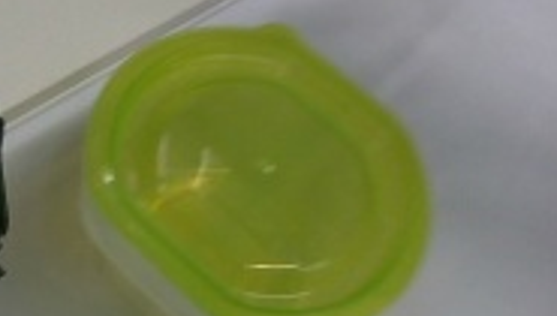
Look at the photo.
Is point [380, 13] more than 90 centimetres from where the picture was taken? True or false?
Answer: False
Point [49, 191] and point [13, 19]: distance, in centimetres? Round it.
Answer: 7 centimetres
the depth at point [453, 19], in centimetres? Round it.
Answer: 39 centimetres
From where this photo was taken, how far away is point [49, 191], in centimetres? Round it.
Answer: 23 centimetres
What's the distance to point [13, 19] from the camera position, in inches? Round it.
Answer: 10 inches
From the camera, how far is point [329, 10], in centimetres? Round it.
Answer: 35 centimetres
